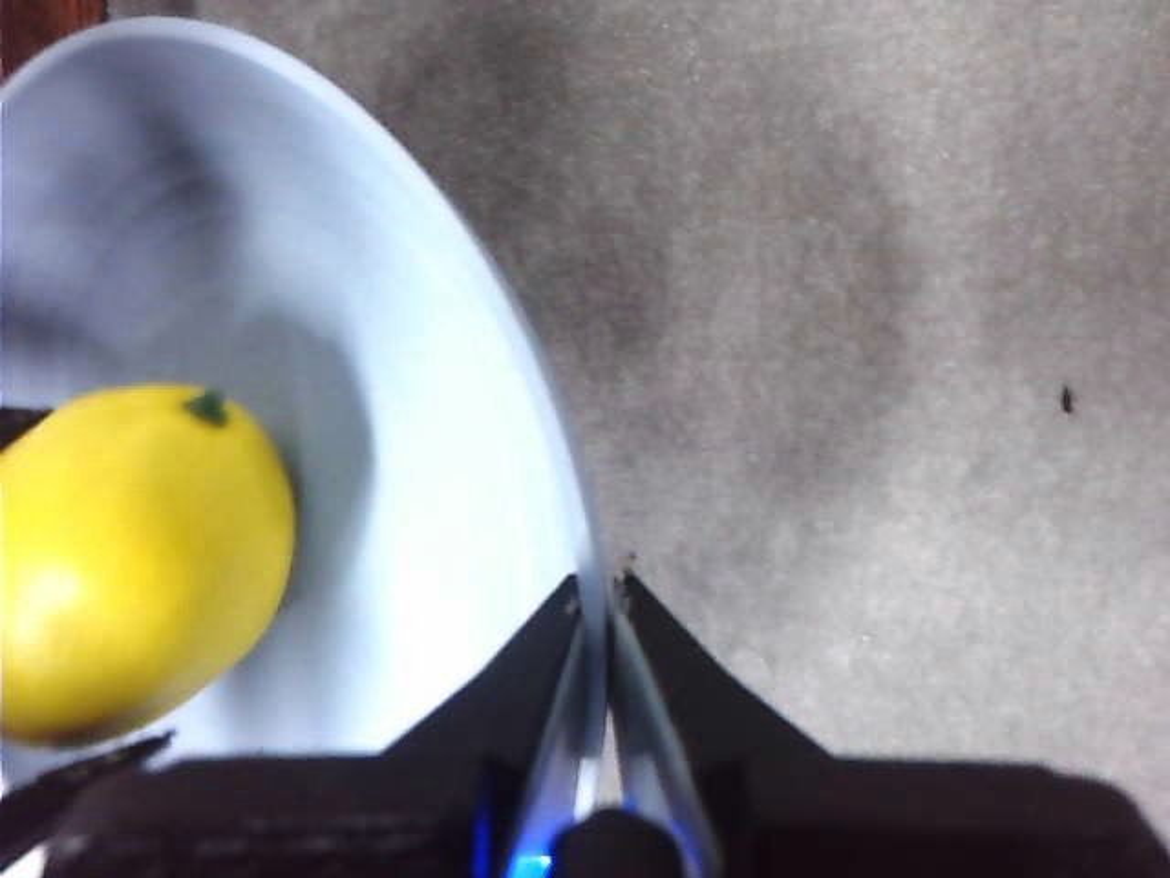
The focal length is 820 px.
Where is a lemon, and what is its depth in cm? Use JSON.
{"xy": [127, 551], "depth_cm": 14.9}
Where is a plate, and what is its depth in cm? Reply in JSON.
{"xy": [421, 458], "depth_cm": 16.6}
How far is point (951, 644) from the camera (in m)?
0.187
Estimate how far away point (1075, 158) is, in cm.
16.8
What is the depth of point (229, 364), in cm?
18.7
